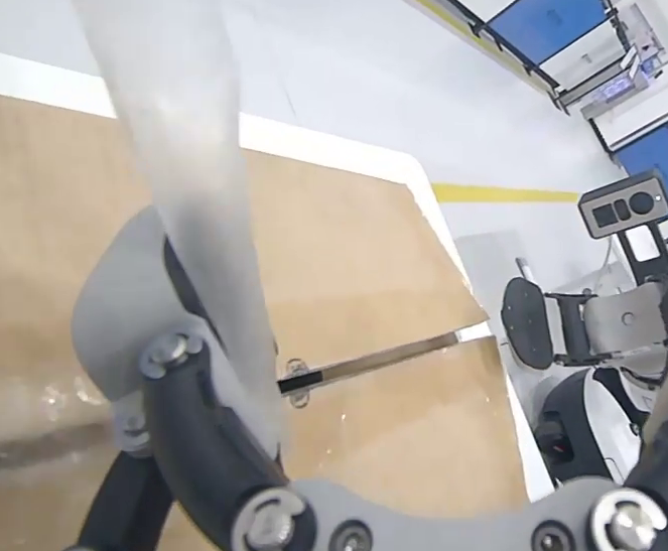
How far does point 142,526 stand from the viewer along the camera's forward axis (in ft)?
0.292

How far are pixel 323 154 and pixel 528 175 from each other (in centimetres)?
299.8

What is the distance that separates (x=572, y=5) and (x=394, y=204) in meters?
4.522

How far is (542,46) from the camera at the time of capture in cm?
419.7

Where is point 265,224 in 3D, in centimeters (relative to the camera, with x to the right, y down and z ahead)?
(-3.2, -2.5, 23.8)

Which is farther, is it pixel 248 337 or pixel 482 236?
pixel 482 236

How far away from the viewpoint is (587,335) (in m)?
0.298

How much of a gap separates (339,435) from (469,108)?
9.899 ft

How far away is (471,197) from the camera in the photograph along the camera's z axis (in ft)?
7.754

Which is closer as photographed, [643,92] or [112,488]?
[112,488]

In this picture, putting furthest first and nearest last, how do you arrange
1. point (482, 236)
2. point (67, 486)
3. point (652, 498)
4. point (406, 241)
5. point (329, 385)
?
point (482, 236) → point (406, 241) → point (329, 385) → point (67, 486) → point (652, 498)

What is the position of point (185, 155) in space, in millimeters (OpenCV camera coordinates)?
(-28, -23, 97)

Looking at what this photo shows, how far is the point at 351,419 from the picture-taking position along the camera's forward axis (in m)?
0.227

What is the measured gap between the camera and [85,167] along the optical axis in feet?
0.636

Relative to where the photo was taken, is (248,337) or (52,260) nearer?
(248,337)

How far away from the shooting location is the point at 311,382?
0.720ft

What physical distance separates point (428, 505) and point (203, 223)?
19.2cm

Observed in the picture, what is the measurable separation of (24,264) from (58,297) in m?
0.014

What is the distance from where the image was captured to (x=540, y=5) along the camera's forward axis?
3.534 meters

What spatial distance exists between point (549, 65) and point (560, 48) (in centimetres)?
25.1

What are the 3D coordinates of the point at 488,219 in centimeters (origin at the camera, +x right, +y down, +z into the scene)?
(78.4, -28.3, 238.9)

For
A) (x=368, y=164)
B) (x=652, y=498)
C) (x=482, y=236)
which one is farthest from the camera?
(x=482, y=236)

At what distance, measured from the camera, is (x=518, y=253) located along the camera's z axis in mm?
2470
